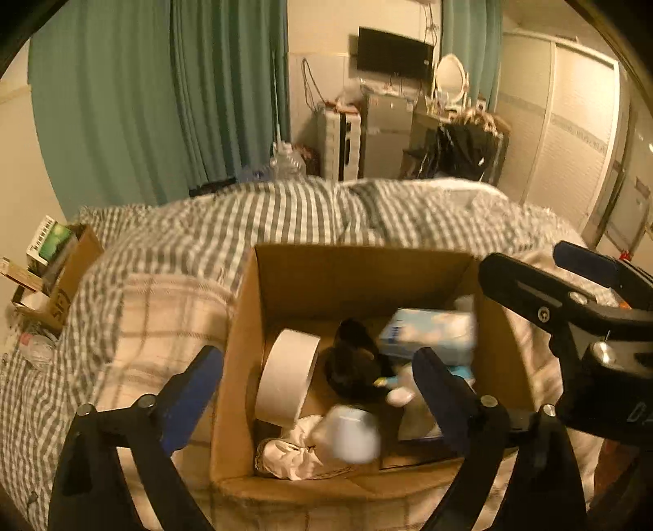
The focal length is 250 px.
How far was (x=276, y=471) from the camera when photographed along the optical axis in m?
0.157

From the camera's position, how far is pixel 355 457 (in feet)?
0.516

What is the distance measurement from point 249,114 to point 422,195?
1.983m

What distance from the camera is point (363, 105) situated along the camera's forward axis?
1.574 metres

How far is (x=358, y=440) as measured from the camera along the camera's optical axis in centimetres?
16.6

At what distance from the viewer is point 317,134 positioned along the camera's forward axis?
1958mm

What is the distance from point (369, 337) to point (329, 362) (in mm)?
51

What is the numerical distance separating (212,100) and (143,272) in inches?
82.25

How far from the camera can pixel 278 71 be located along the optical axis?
154.1 cm

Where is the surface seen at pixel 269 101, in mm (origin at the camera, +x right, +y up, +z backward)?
(-405, 1509, -1720)

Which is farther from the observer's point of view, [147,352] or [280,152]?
[280,152]

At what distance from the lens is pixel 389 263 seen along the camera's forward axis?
0.728 feet

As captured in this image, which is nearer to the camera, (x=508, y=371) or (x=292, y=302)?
(x=508, y=371)

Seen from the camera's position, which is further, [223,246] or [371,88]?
[371,88]

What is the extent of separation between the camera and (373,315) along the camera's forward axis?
275 mm

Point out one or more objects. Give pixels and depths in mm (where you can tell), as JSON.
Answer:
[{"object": "open cardboard box", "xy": [359, 270], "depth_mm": 226}, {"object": "blue-white tissue pack", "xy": [429, 331], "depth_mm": 184}, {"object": "cream cloth", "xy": [294, 454], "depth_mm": 162}, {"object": "wall TV", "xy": [394, 55]}, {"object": "white tape roll", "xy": [286, 378], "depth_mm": 162}]

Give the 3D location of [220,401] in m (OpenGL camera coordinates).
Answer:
(-0.051, -0.065, -0.116)

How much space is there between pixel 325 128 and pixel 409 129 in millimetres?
704
